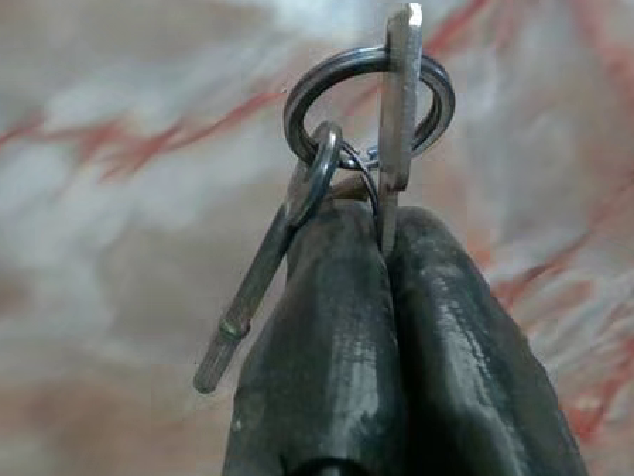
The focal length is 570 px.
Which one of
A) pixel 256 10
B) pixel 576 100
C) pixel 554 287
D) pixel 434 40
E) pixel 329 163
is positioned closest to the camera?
pixel 329 163

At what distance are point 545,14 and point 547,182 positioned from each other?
90 mm

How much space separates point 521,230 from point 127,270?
207 mm

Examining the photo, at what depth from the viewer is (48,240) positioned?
0.23 metres

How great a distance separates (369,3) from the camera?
230mm

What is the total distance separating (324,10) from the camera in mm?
226

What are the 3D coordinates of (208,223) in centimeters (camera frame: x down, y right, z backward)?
(-0.7, -4.8, -25.2)

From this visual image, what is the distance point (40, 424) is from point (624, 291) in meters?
0.34

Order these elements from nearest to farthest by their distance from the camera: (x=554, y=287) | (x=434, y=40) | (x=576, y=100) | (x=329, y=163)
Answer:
(x=329, y=163) → (x=434, y=40) → (x=576, y=100) → (x=554, y=287)

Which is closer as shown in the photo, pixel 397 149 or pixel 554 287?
pixel 397 149

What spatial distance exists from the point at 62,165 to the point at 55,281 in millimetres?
52

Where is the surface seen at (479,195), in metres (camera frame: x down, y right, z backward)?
(-0.022, 0.085, -0.290)

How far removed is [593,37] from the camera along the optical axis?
27.0cm

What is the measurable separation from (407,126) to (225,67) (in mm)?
165

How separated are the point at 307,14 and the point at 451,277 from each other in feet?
0.60

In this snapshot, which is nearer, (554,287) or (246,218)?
(246,218)

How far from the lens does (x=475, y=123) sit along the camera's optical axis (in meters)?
0.27

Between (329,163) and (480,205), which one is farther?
(480,205)

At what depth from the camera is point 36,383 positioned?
10.25 inches

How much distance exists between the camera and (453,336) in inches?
2.46

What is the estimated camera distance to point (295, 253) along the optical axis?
0.288 feet

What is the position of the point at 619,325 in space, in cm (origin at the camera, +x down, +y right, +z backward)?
(5.8, 20.2, -37.2)

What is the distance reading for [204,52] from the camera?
0.22 metres
